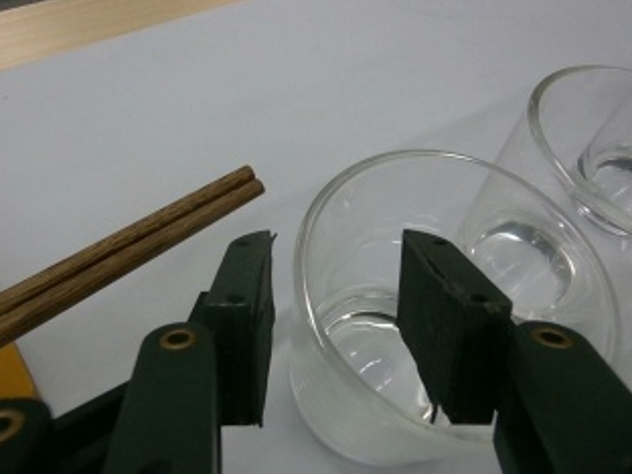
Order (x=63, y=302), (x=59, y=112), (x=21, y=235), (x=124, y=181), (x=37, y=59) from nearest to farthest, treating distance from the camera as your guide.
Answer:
(x=63, y=302)
(x=21, y=235)
(x=124, y=181)
(x=59, y=112)
(x=37, y=59)

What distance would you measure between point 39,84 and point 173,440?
10.19 inches

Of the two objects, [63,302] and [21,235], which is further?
[21,235]

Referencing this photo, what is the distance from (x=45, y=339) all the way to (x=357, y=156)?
16.5 centimetres

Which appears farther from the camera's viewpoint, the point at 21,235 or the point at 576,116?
the point at 21,235

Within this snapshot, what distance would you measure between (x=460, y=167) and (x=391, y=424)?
73 mm

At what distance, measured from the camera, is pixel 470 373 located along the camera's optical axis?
7.4 centimetres

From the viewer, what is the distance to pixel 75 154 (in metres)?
0.213

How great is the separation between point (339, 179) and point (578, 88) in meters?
0.101

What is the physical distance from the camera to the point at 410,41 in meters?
0.298

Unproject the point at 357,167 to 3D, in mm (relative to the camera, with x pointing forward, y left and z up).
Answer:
(112, -10, 18)

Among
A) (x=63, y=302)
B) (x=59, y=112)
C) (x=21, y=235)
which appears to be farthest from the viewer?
(x=59, y=112)

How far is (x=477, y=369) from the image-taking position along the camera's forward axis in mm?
74

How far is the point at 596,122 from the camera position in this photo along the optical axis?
17.2 centimetres

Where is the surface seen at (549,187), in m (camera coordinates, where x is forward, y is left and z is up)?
(0.128, -0.067, 0.014)

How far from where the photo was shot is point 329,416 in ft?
0.463

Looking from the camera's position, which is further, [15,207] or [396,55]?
[396,55]

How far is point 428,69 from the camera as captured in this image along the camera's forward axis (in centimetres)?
28.3

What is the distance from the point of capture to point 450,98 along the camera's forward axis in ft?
0.883

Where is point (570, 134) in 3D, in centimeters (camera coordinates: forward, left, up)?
(17.5, -10.0, 4.0)

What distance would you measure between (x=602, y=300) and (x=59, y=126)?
0.243 meters

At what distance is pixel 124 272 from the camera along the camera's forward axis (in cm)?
10.4

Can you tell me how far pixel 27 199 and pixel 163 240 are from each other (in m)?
0.131
